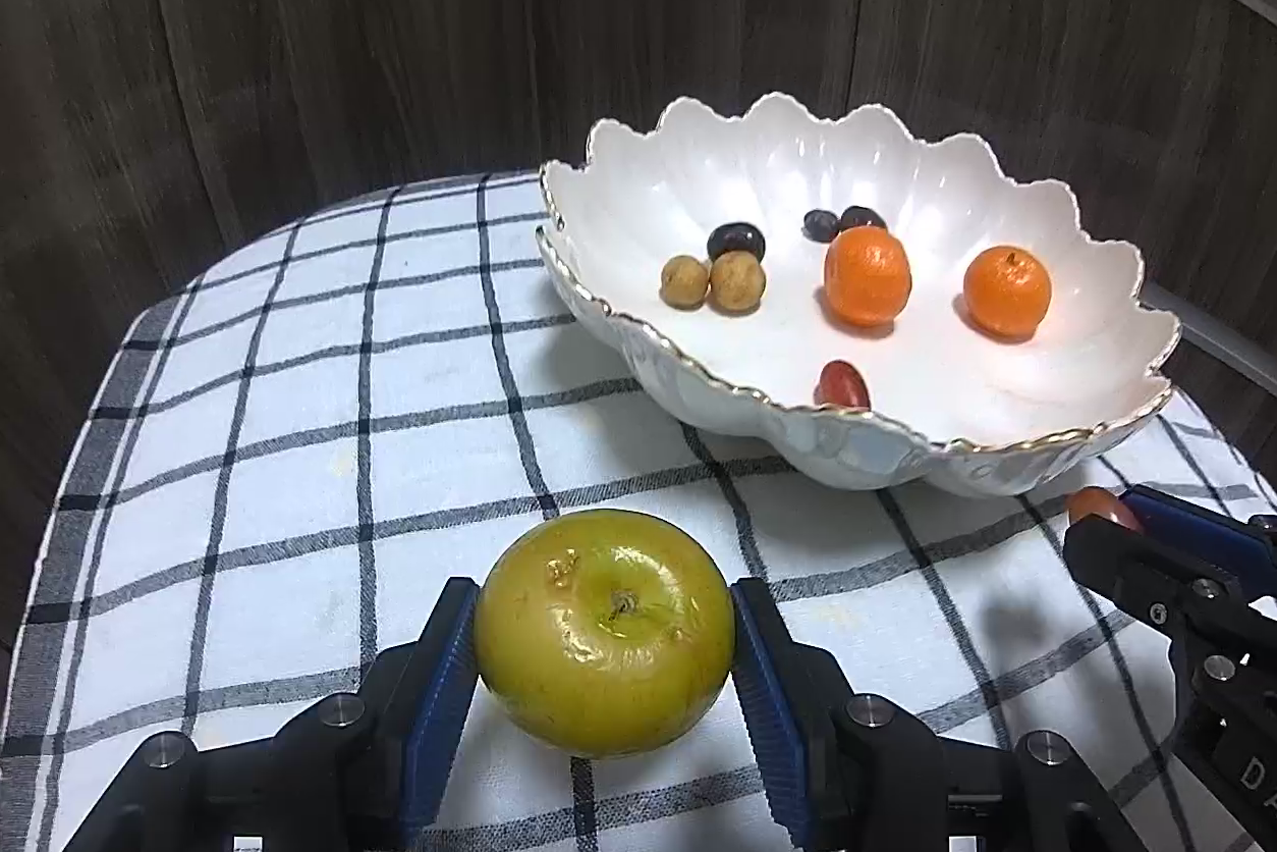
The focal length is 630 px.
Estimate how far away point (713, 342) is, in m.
0.260
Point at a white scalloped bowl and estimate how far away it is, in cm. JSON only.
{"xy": [969, 413], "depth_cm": 22.6}
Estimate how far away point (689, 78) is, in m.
0.590
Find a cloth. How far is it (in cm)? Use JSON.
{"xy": [342, 422], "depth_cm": 23.7}
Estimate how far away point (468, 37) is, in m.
0.573
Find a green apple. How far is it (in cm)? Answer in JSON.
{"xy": [602, 620], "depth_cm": 9.6}
